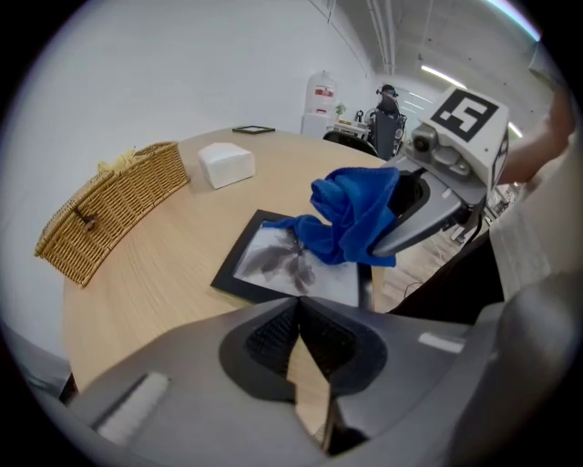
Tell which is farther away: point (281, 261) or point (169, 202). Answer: point (169, 202)
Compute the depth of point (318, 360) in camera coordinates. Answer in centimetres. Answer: around 8.5 cm
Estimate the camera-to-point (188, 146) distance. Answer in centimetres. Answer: around 46.7 cm
